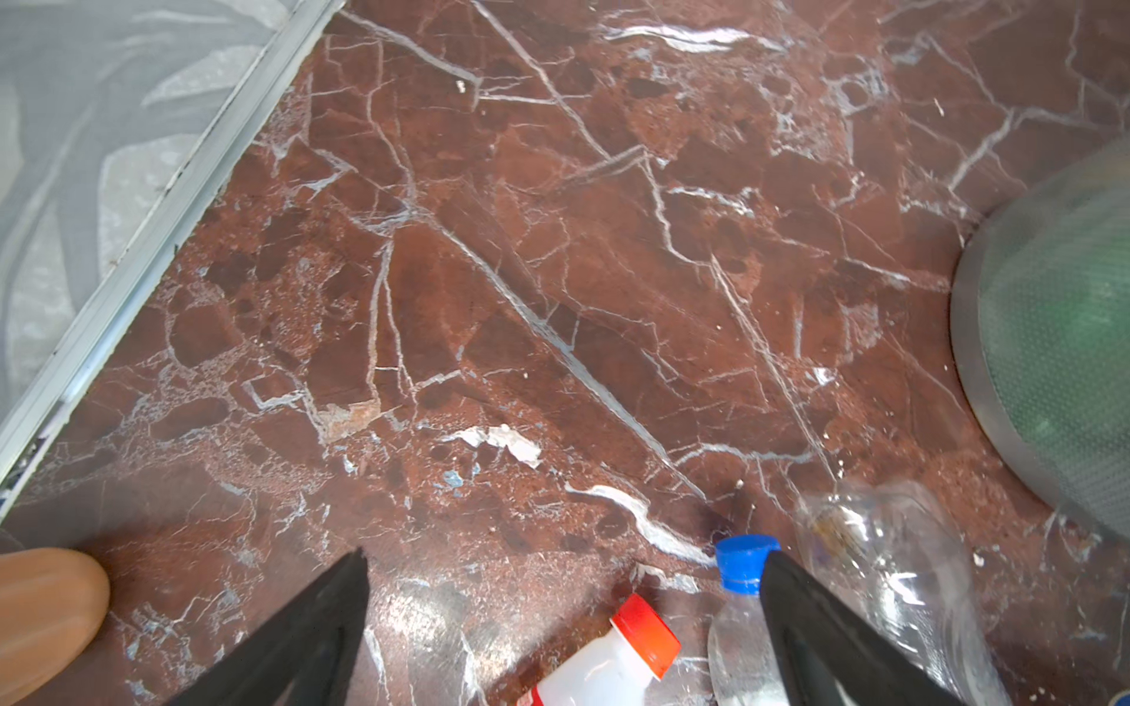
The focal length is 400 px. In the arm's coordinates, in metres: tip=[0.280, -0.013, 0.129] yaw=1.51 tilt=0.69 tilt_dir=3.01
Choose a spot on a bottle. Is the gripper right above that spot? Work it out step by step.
Bottle: pixel (606, 675)
Spot straight below the gripper: (545, 505)
Gap right in the picture ≈ 0.026 m
Gap up in the picture ≈ -0.064 m
Picture right, in the arm's axes = (cos(yaw), sin(yaw)) = (cos(1.51), sin(1.51)) = (0.061, 0.998)
Picture up, in the arm's axes = (-sin(yaw), cos(yaw)) = (-0.998, 0.061)
Move = gap right × picture right + gap up × picture up = 0.026 × (0.061, 0.998) + (-0.064) × (-0.998, 0.061) = (0.065, 0.022) m
New position = tip + move = (0.280, -0.013) + (0.065, 0.022) = (0.345, 0.009) m
Length of the move = √(0.065² + 0.022²) = 0.069 m
Lined up (within 0.02 m)? 0.069 ≥ 0.02, so no
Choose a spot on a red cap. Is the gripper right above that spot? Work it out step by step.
Red cap: pixel (641, 626)
Spot straight below the gripper: (545, 505)
Gap right in the picture ≈ 0.044 m
Gap up in the picture ≈ -0.046 m
Picture right, in the arm's axes = (cos(yaw), sin(yaw)) = (cos(1.51), sin(1.51)) = (0.061, 0.998)
Picture up, in the arm's axes = (-sin(yaw), cos(yaw)) = (-0.998, 0.061)
Move = gap right × picture right + gap up × picture up = 0.044 × (0.061, 0.998) + (-0.046) × (-0.998, 0.061) = (0.049, 0.041) m
New position = tip + move = (0.280, -0.013) + (0.049, 0.041) = (0.329, 0.028) m
Length of the move = √(0.049² + 0.041²) = 0.064 m
Lined up (within 0.02 m)? 0.064 ≥ 0.02, so no
